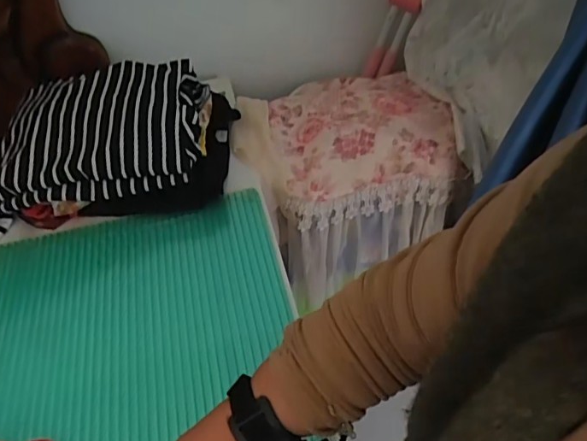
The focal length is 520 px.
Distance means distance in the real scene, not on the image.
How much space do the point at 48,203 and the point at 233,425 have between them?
0.510 metres

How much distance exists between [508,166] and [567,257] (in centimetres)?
58.5

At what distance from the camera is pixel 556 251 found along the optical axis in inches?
9.03

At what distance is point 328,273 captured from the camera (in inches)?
39.12

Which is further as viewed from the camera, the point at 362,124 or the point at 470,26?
the point at 470,26

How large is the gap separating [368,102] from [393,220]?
0.217 m

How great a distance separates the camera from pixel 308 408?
1.305 ft

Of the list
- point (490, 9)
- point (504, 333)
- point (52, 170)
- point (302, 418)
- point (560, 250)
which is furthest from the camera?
point (490, 9)

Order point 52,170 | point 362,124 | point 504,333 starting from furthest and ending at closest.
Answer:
point 362,124, point 52,170, point 504,333

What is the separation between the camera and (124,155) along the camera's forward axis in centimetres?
74.2

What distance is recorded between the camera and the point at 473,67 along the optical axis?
1003 millimetres

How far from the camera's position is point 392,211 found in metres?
0.918

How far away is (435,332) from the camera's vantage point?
35.5 centimetres

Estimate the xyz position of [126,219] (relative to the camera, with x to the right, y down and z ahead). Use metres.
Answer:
(-0.252, -0.002, 0.783)

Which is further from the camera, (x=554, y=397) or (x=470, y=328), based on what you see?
(x=470, y=328)

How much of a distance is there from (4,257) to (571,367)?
2.532ft

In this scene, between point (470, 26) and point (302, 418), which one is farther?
point (470, 26)

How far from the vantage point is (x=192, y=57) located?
107.9 centimetres

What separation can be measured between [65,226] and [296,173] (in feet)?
1.233

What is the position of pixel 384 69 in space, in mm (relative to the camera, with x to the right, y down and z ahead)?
(195, -325, 1122)

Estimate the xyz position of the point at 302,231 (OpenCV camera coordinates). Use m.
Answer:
(0.014, 0.018, 0.868)

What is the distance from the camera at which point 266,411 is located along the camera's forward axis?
398 mm

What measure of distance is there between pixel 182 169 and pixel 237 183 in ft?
0.331
